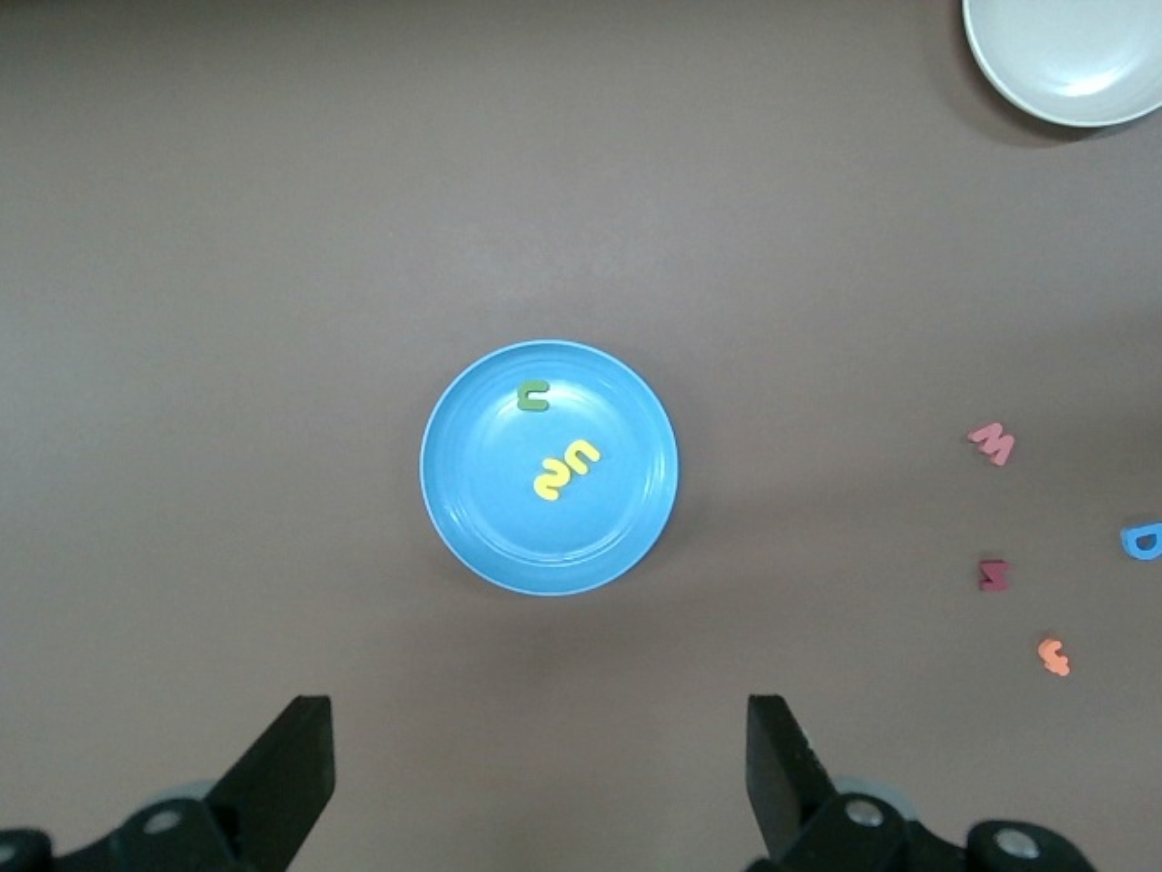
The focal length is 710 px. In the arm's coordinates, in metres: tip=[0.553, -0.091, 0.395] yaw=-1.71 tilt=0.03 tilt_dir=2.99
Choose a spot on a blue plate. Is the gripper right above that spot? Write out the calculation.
Blue plate: at (563, 540)
Going straight down, the gripper lands at: (574, 463)
Gap right in the picture: about -0.010 m
Gap up in the picture: about -0.061 m
Picture right, in the arm's axes = (cos(yaw), sin(yaw)) = (cos(-1.71), sin(-1.71)) = (-0.139, -0.990)
Picture up, in the arm's axes = (-sin(yaw), cos(yaw)) = (0.990, -0.139)
Move = gap right * picture right + gap up * picture up = -0.010 * (-0.139, -0.990) + (-0.061) * (0.990, -0.139) = (-0.059, 0.018) m
New position = tip + move = (0.553, -0.091) + (-0.059, 0.018) = (0.494, -0.073) m
Length of the move = sqrt((-0.059)^2 + 0.018^2) = 0.062 m
Lined up (within 0.02 m)? 0.062 >= 0.02, so no
